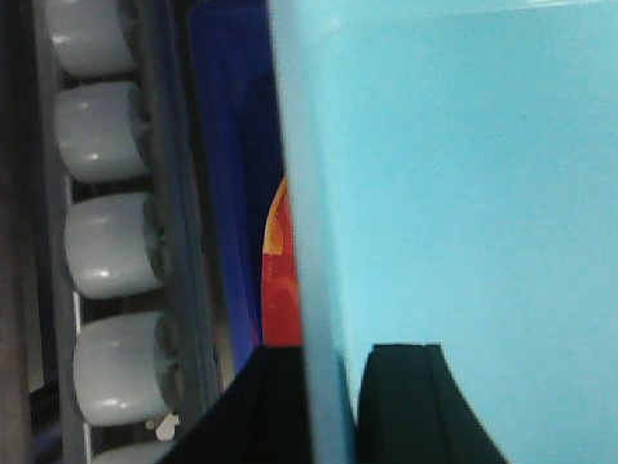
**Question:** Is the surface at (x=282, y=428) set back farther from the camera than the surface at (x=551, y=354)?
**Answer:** nope

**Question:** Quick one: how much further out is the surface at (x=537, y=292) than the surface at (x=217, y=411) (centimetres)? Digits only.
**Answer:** 10.0

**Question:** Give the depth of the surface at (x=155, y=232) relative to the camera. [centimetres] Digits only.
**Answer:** 21.5

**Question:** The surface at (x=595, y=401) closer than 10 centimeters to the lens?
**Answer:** nope

